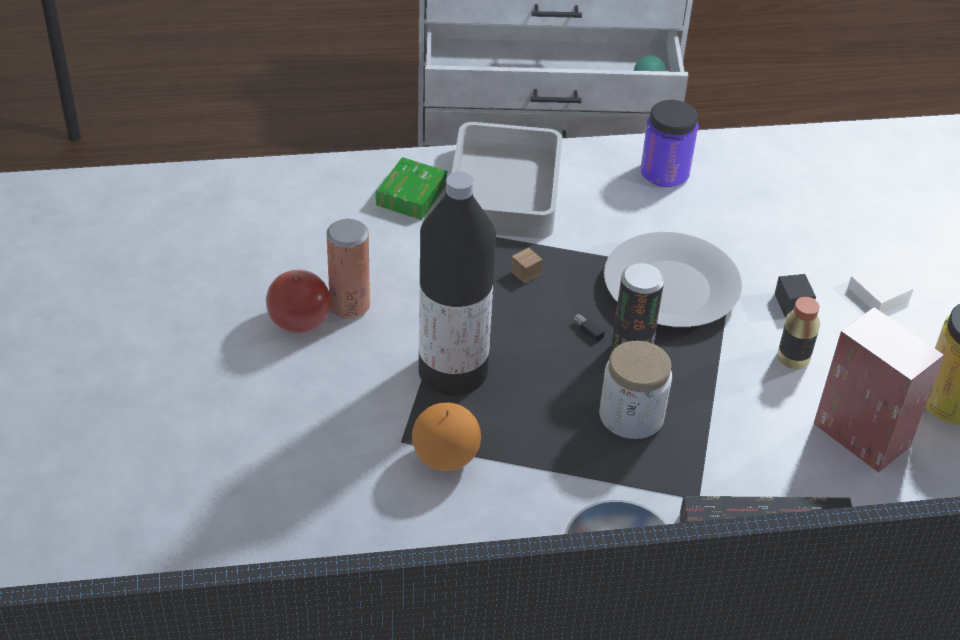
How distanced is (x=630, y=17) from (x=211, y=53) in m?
1.161

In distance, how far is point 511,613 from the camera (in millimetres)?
1401

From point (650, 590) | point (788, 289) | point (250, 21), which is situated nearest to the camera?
point (650, 590)

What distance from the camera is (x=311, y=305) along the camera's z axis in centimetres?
188.4

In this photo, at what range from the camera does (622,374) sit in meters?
1.763

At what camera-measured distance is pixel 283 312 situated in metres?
1.883

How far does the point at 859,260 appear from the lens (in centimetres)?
207.1

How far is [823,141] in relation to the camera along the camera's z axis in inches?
88.85

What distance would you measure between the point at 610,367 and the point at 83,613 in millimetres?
714

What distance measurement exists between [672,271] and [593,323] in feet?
0.526

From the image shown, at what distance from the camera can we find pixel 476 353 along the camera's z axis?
1.823m

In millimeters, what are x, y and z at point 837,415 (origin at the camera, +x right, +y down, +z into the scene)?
(432, 116, 1811)

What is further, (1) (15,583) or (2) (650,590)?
(1) (15,583)

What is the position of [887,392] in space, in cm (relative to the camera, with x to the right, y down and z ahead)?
(47.0, 8.4, 172.5)

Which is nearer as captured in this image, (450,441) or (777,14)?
(450,441)

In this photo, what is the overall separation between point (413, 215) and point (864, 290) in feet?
2.045

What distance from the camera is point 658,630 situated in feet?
4.786
